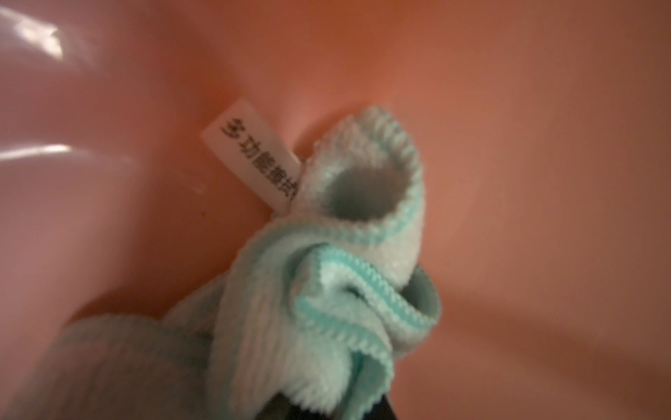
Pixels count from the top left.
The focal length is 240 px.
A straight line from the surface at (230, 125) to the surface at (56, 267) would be 6 cm long.
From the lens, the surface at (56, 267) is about 6 cm away.
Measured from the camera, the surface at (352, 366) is 7 cm away.
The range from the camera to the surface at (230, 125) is 7 cm.
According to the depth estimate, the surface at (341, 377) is 6 cm from the camera.
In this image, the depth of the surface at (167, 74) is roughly 6 cm.
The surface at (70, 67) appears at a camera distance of 5 cm.
